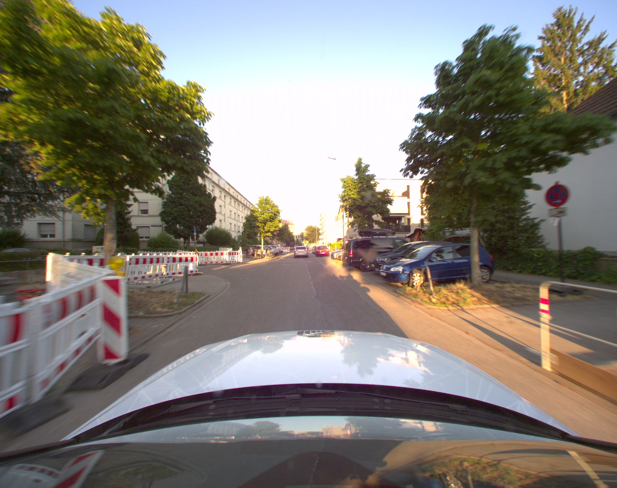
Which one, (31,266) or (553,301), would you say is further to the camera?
(31,266)

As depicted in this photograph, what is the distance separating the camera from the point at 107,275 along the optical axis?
4.37m

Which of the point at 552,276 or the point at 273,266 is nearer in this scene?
the point at 552,276

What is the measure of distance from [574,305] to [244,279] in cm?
1099

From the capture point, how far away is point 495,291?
6.34 meters

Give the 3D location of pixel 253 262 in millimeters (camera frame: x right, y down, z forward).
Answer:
(-5609, 1907, 21932)

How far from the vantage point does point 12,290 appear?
3.79m

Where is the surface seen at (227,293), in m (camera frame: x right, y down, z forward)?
(-2.87, 1.68, 7.76)

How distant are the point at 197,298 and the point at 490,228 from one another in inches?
527

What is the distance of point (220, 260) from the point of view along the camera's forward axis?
818 inches

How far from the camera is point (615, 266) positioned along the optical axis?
23.8 feet

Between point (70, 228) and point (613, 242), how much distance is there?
129ft

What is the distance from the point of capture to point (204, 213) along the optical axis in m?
25.8

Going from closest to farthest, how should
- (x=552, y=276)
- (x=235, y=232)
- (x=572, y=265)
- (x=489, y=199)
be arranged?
(x=489, y=199) → (x=572, y=265) → (x=552, y=276) → (x=235, y=232)

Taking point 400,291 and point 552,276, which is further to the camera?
point 552,276

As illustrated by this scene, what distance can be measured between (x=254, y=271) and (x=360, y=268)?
650 centimetres

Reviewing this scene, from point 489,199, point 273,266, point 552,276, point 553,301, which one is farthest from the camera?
point 273,266

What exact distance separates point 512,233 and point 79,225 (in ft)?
121

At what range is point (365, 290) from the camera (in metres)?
8.00

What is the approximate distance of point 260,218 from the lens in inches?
1060

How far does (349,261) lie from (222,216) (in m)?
42.3

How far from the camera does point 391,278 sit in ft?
27.4

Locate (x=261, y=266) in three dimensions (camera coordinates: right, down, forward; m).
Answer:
(-3.98, 1.78, 17.80)
